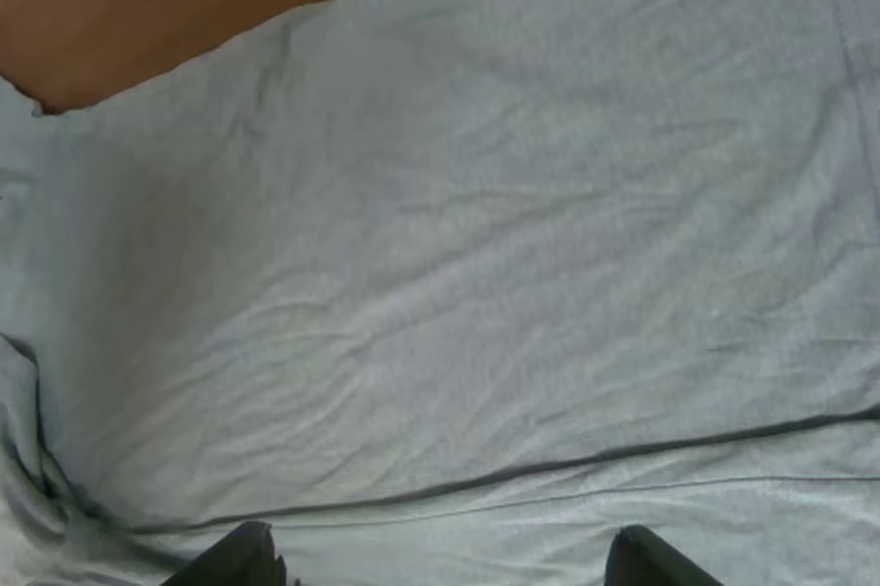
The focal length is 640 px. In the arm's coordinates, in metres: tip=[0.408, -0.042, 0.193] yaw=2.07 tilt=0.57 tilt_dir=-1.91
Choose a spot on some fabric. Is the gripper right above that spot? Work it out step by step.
Fabric: pixel (467, 287)
Spot straight below the gripper: (623, 398)
Error right in the picture ≈ -0.074 m
Error up in the picture ≈ 0.050 m
Picture right, in the arm's axes = (cos(yaw), sin(yaw)) = (cos(2.07), sin(2.07)) = (-0.479, 0.878)
Picture up, in the arm's axes = (-sin(yaw), cos(yaw)) = (-0.878, -0.479)
Move = error right * picture right + error up * picture up = -0.074 * (-0.479, 0.878) + 0.050 * (-0.878, -0.479) = (-0.008, -0.089) m
Goal = tip + move = (0.408, -0.042) + (-0.008, -0.089) = (0.400, -0.131) m
Length of the move = sqrt((-0.008)^2 + (-0.089)^2) = 0.089 m
Lined up (within 0.02 m)? 0.089 >= 0.02, so no
